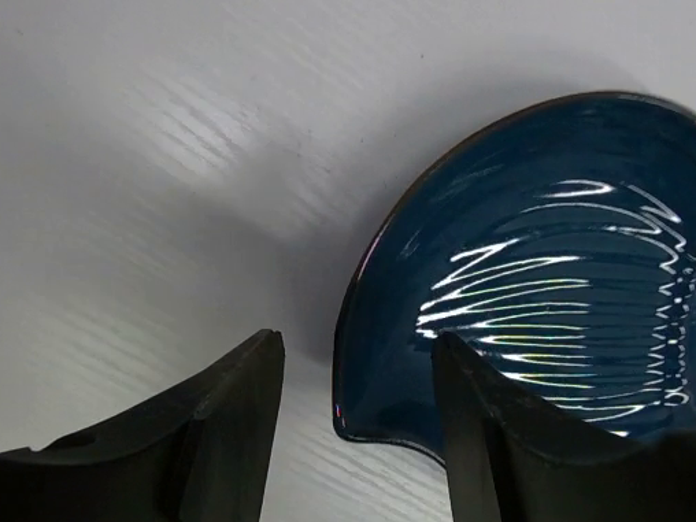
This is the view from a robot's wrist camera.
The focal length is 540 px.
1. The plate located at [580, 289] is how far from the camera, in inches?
7.0
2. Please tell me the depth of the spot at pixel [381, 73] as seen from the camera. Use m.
0.183
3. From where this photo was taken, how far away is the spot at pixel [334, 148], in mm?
183
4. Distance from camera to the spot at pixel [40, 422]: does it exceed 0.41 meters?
No
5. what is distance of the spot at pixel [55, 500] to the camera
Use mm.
48
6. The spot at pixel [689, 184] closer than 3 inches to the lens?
No
